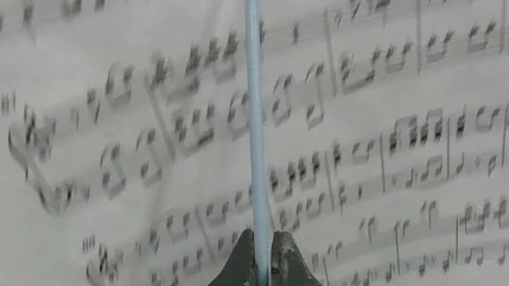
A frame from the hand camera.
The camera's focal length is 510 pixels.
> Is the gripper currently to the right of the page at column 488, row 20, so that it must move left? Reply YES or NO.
NO.
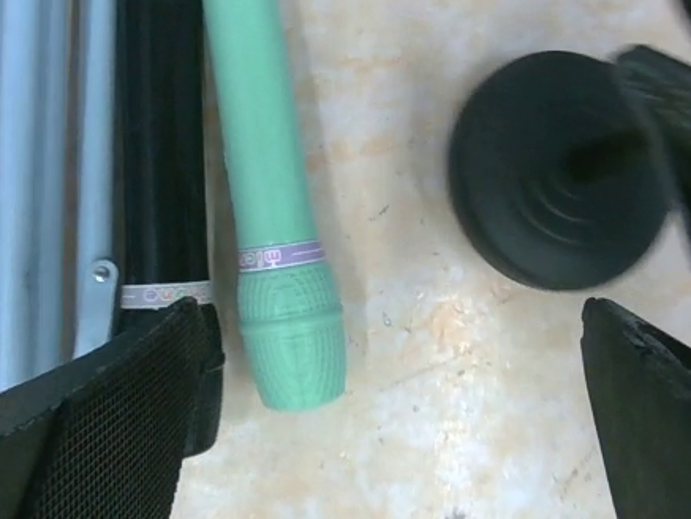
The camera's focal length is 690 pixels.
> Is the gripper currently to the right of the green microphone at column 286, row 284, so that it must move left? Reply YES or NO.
YES.
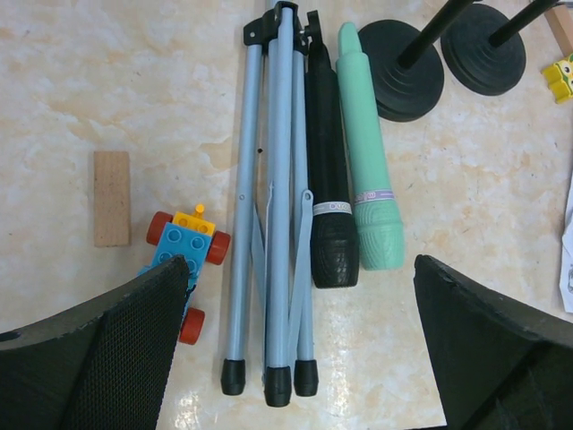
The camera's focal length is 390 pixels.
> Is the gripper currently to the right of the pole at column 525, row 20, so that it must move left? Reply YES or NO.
NO.
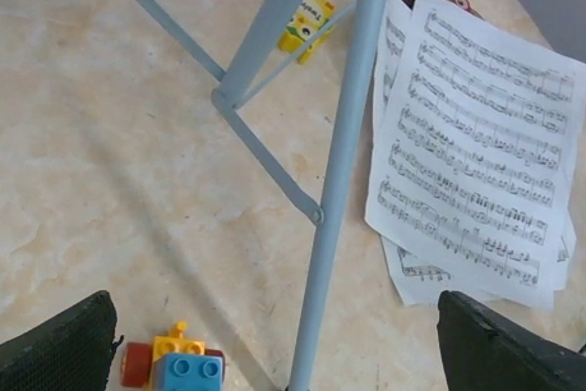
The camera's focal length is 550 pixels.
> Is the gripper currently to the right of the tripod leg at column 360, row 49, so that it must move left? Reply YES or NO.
NO.
